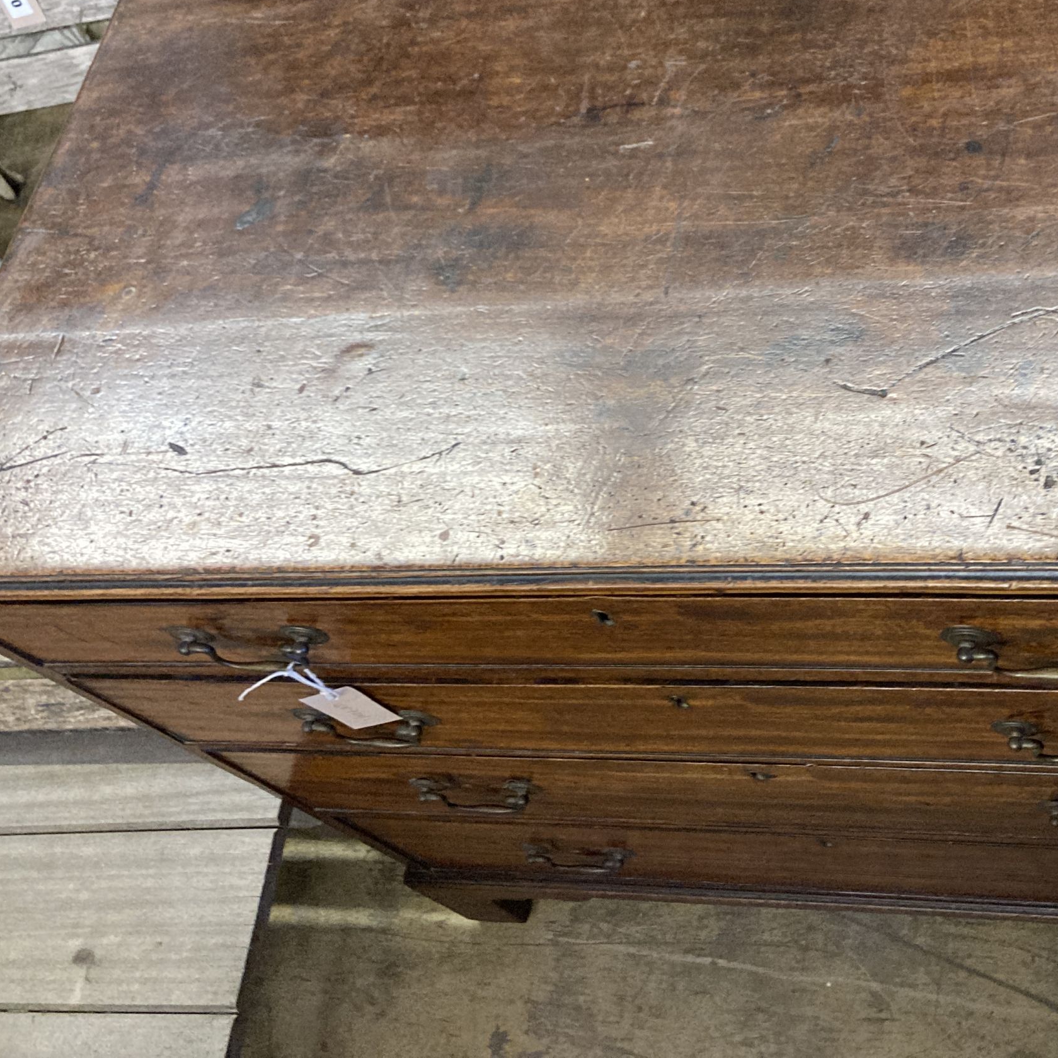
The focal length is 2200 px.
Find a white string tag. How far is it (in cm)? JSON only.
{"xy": [331, 699], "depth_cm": 146.9}
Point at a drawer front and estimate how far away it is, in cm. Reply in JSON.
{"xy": [766, 641], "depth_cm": 131.3}
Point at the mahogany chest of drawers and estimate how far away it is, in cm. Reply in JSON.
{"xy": [785, 387], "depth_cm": 123.6}
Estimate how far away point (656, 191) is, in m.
1.336
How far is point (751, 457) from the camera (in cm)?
121.9
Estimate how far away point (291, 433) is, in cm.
129.9
